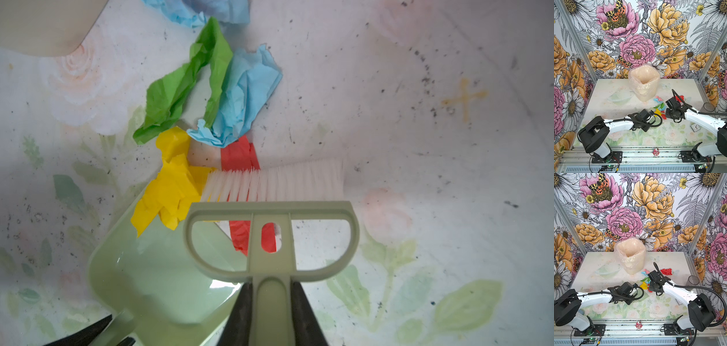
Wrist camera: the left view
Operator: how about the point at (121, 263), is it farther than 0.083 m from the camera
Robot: Yes.
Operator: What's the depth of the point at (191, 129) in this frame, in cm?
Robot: 15.8 cm.
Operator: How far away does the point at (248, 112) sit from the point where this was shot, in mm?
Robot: 153 mm.
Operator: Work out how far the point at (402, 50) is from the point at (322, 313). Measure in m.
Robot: 0.199 m.
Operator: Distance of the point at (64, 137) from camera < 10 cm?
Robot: No.
